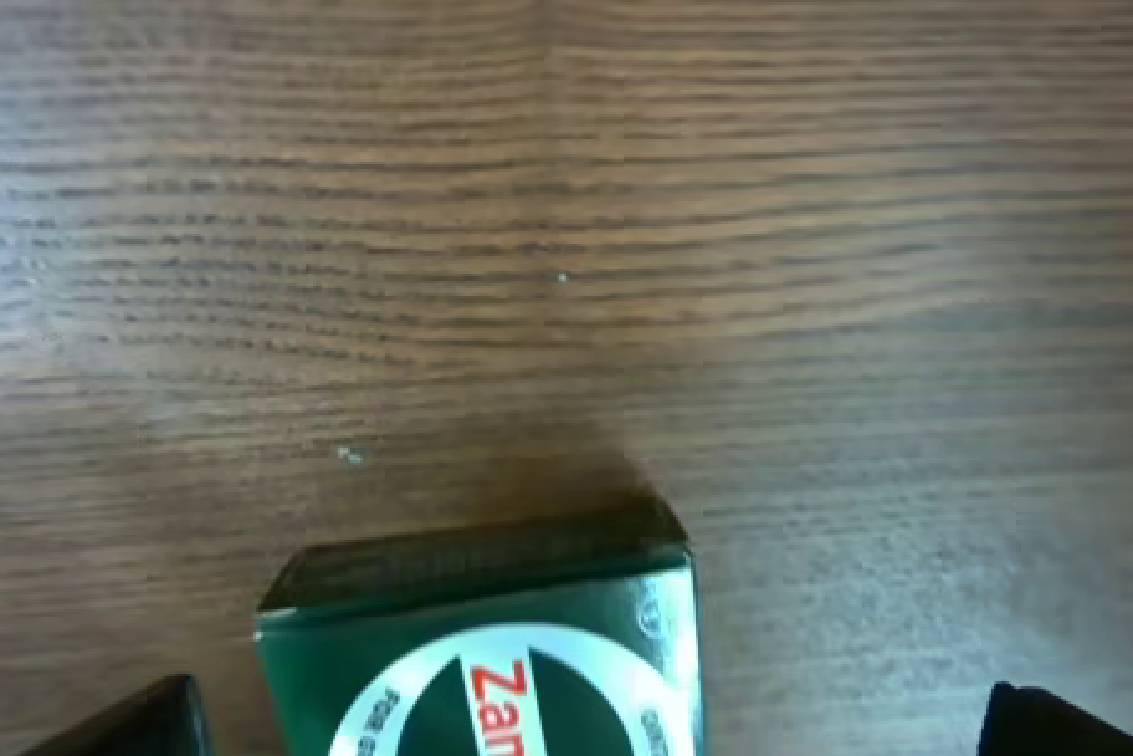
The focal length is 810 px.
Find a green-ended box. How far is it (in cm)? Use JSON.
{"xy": [483, 655], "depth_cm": 11.5}
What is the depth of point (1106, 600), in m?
0.16
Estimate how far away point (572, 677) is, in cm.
11.8
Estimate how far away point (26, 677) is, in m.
0.13
